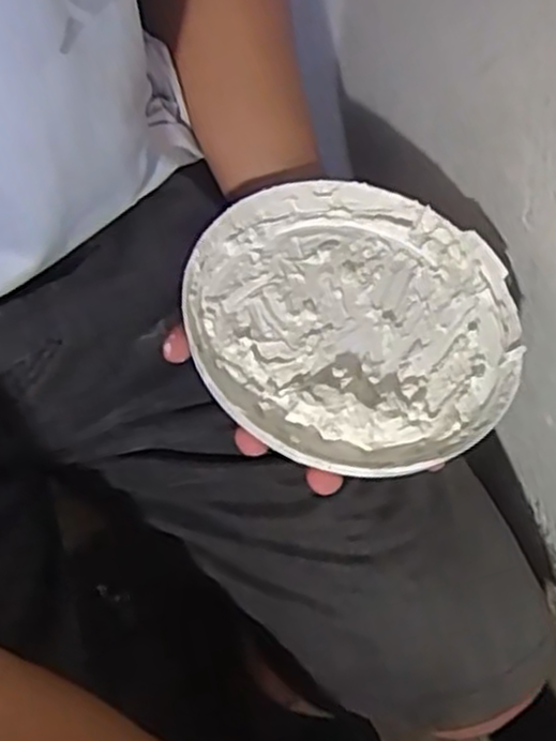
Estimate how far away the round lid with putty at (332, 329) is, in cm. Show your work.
Endpoints: (184, 329), (521, 329)
Real size ≈ 17.4 cm
Size in pixels = 521 − 184 = 337 px
Focal length ≈ 820 px
Distance = focal length × real size / size in pixels = 820 × 17.4 / 337 = 42.3 cm
